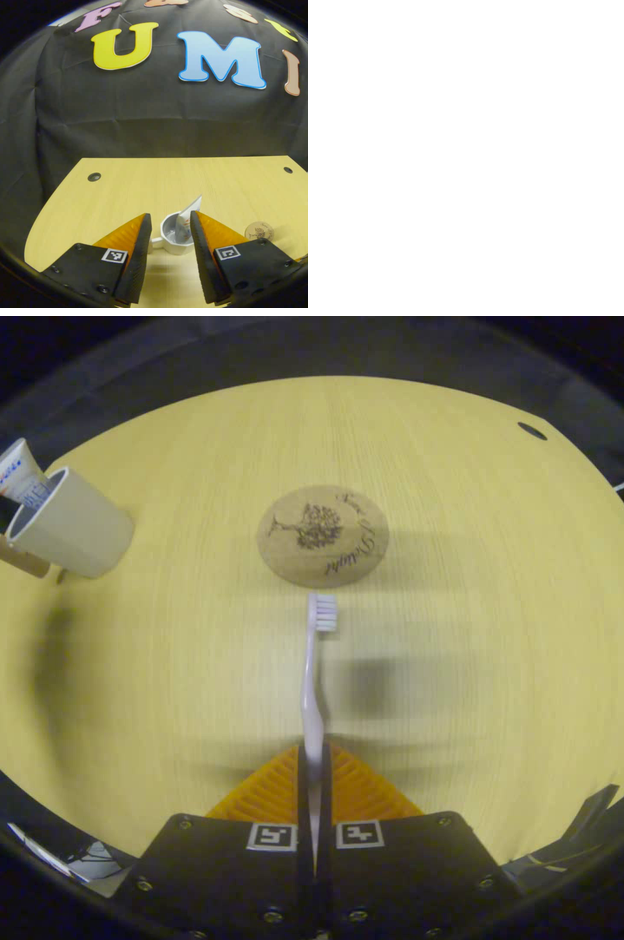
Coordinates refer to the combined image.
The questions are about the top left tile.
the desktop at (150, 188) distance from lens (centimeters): 49.4
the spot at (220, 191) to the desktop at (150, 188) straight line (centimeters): 26.3
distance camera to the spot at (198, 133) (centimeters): 60.9
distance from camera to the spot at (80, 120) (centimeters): 65.1
